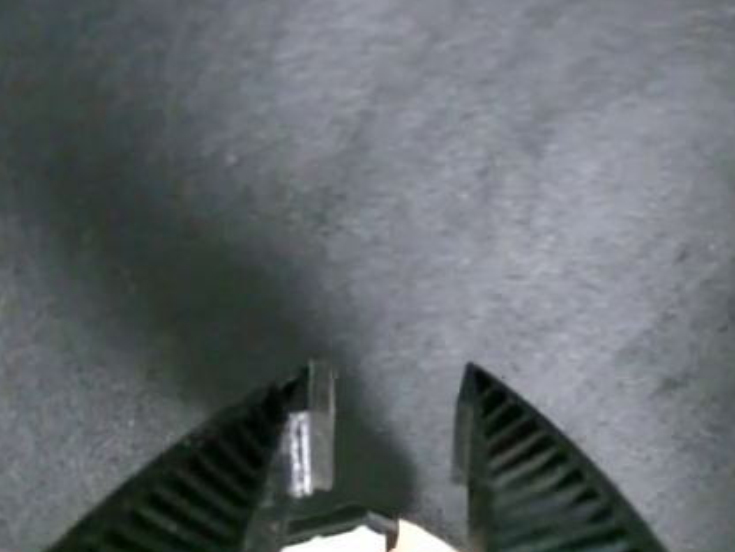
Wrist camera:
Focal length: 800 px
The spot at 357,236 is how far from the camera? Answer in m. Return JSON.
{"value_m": 0.190}

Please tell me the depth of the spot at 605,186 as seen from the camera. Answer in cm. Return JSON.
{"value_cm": 18.2}

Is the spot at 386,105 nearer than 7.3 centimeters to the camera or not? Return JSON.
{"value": false}

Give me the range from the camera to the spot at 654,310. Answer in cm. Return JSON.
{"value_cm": 20.4}

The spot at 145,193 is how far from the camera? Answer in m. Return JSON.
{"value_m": 0.183}

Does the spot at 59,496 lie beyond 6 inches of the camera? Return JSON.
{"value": true}

